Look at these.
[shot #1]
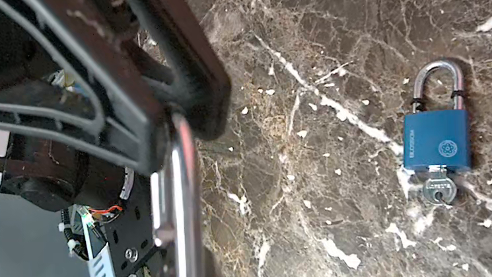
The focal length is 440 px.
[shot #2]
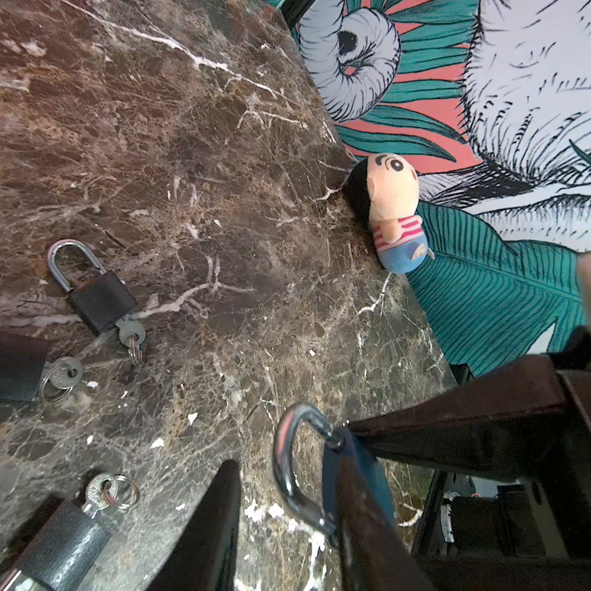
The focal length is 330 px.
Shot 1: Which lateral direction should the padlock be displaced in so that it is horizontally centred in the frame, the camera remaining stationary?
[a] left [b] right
a
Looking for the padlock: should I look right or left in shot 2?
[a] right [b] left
b
